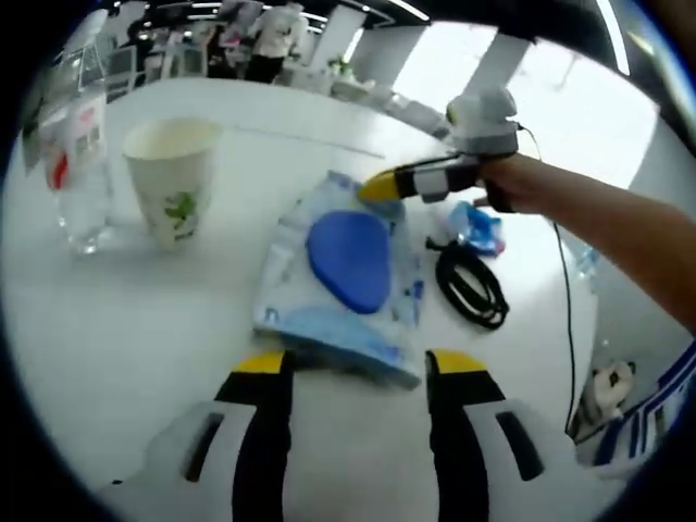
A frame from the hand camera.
### Distance of the spot at pixel (519, 215) from the lens in cm? Roughly is fine.
about 73cm

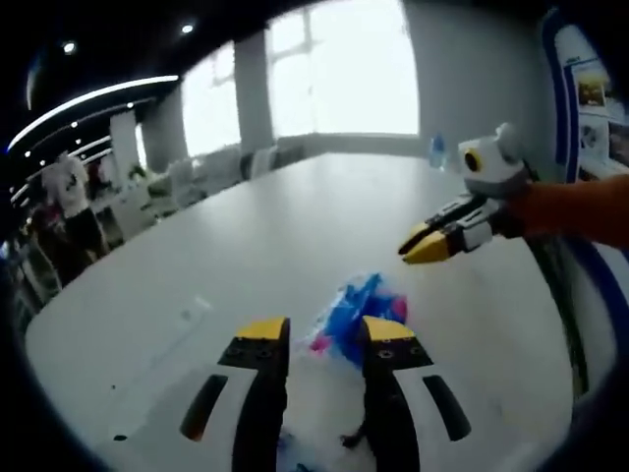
### Distance of the white table near (247, 256) from the lens in cm? Roughly is fine.
about 41cm

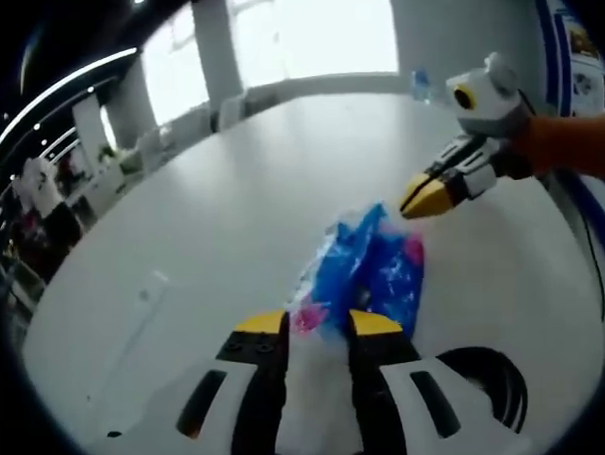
### Distance of the spot at pixel (193, 330) from the lens in cm? Roughly is fine.
about 17cm

